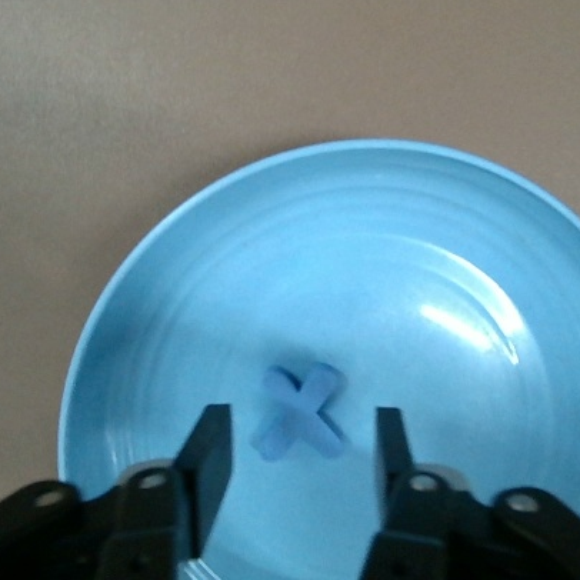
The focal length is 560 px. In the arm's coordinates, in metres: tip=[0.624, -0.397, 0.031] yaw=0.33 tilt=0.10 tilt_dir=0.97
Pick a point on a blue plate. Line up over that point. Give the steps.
Blue plate: pixel (562, 266)
Spot straight below the gripper: (301, 423)
Offset right in the image ≈ 0.088 m
Offset up in the image ≈ 0.051 m
Image right, in the arm's axes = (cos(yaw), sin(yaw)) = (cos(0.33), sin(0.33)) = (0.946, 0.324)
Image up, in the arm's axes = (-sin(yaw), cos(yaw)) = (-0.324, 0.946)
Move = offset right × image right + offset up × image up = 0.088 × (0.946, 0.324) + 0.051 × (-0.324, 0.946) = (0.067, 0.077) m
Target = tip + move = (0.624, -0.397) + (0.067, 0.077) = (0.691, -0.320) m
Distance to move = √(0.067² + 0.077²) = 0.102 m
Lined up already (within 0.02 m)? 0.102 ≥ 0.02, so no
